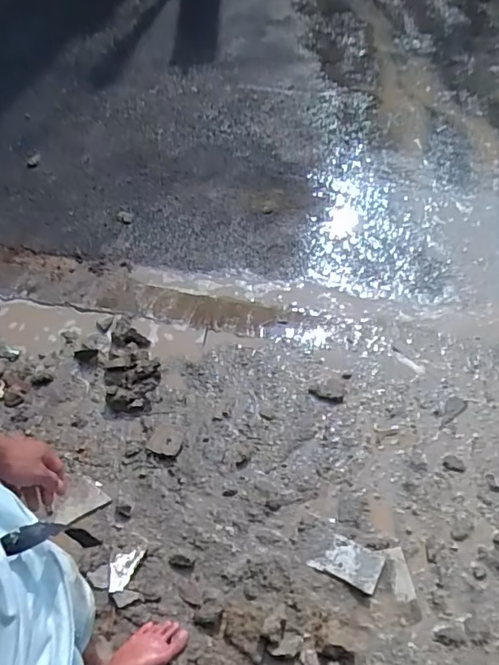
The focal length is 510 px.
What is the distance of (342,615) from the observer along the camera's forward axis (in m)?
1.230

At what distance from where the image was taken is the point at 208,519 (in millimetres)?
1373

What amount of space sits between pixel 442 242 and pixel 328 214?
46.8cm

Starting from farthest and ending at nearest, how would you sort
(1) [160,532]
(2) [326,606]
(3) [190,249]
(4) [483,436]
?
1. (3) [190,249]
2. (4) [483,436]
3. (1) [160,532]
4. (2) [326,606]

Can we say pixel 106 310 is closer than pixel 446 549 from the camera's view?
No

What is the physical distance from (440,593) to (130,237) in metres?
1.609

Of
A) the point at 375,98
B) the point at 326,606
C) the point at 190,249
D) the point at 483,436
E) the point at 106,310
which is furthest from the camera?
the point at 375,98

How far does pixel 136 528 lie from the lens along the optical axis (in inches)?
53.84

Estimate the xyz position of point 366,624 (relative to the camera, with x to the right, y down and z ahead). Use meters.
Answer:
(0.279, 0.699, 1.222)

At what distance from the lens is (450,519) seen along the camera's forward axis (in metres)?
1.373

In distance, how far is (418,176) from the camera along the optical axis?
226.3cm

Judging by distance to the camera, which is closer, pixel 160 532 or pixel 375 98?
pixel 160 532

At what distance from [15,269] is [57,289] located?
0.704 feet

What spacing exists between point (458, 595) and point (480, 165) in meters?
1.762

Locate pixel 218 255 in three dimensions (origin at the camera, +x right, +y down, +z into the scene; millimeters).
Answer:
(-121, -296, 1970)

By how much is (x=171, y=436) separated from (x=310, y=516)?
0.457 metres

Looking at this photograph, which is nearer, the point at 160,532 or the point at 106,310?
the point at 160,532

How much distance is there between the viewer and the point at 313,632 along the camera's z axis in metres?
1.200

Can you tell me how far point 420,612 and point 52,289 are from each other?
5.101 feet

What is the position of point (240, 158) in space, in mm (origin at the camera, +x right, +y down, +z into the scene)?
(-43, -800, 2343)

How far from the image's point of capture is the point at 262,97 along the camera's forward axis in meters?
2.471

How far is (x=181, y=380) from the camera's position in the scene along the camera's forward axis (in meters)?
1.647

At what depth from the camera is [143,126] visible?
2.376 m
